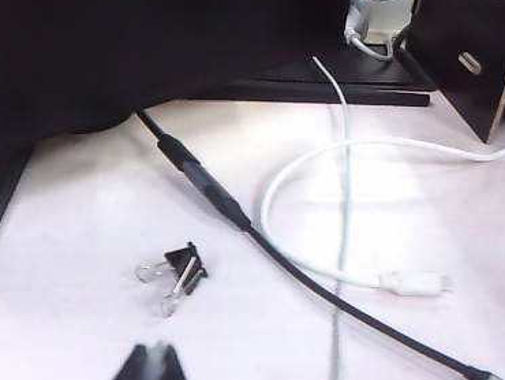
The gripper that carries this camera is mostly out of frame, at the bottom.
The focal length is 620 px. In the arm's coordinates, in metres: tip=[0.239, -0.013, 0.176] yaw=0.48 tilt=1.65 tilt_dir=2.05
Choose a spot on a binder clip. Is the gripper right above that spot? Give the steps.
Binder clip: at (186, 265)
Spot straight below the gripper: below the image
Gap right in the image ≈ 0.003 m
Gap up in the image ≈ 0.186 m
Image right, in the arm's axes = (cos(yaw), sin(yaw)) = (cos(0.48), sin(0.48)) = (0.887, 0.462)
Image up, in the arm's axes = (-sin(yaw), cos(yaw)) = (-0.462, 0.887)
Move = gap right · image right + gap up · image up = 0.003 · (0.887, 0.462) + 0.186 · (-0.462, 0.887) = (-0.083, 0.166) m
New position = tip + move = (0.239, -0.013) + (-0.083, 0.166) = (0.156, 0.153) m
Distance to move = √((-0.083)² + 0.166²) = 0.186 m
Lined up (within 0.02 m)? 0.186 ≥ 0.02, so no
